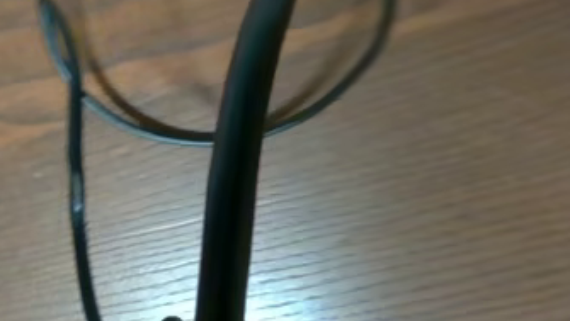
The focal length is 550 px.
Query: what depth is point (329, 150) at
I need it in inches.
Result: Approximately 9.6 inches
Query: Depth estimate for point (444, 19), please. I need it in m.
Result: Approximately 0.235 meters
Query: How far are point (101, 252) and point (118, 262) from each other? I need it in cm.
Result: Approximately 0.9 centimeters
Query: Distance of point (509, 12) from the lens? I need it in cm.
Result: Approximately 23.5 centimeters
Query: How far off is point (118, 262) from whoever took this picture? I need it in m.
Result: Approximately 0.252 meters
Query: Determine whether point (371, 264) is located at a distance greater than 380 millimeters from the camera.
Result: No
